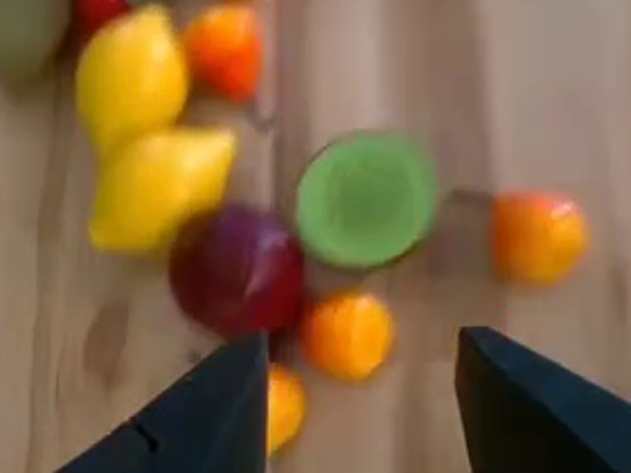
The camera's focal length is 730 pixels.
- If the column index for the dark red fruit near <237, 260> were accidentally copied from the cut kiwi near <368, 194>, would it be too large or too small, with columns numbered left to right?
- Too large
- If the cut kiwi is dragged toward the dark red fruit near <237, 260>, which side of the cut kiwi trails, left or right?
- Right
